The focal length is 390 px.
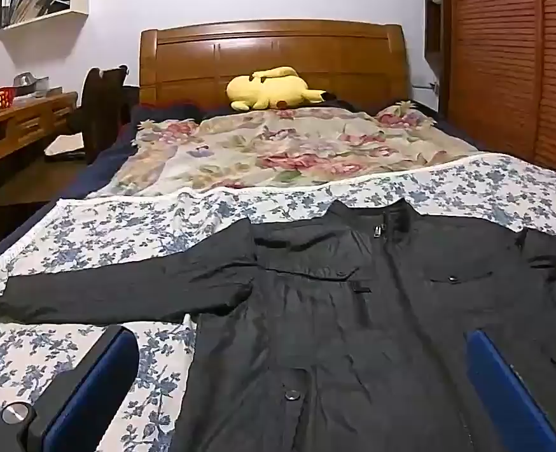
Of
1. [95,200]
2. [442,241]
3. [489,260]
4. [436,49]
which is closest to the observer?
[489,260]

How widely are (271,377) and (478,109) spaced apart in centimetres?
134.6

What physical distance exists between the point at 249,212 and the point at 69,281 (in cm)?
34.8

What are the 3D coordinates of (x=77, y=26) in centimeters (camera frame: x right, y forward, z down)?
(-101.0, 159.4, -98.3)

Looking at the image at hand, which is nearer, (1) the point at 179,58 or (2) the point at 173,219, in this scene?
(2) the point at 173,219

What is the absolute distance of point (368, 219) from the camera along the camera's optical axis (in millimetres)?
647

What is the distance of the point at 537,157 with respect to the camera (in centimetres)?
99.1

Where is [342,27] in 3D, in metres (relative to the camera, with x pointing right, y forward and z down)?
(0.298, 1.691, -0.945)

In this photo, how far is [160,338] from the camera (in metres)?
0.404

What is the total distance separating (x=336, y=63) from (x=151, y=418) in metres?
1.728

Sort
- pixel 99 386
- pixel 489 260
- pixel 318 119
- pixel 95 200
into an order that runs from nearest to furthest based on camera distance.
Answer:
1. pixel 99 386
2. pixel 489 260
3. pixel 95 200
4. pixel 318 119

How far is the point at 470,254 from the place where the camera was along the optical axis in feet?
1.755

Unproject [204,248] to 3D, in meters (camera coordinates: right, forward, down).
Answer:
(-0.102, 0.539, 0.031)

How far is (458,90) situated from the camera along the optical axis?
142.3 cm

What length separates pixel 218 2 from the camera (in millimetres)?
1638

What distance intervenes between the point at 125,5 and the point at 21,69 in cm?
66.2

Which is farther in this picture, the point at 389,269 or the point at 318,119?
the point at 318,119

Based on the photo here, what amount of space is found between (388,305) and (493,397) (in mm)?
356

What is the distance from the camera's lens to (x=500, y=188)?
73.5 cm

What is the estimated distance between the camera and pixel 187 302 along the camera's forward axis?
44.2cm

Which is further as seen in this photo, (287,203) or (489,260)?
(287,203)

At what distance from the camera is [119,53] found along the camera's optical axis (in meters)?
1.687

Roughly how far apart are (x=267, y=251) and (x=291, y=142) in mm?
795
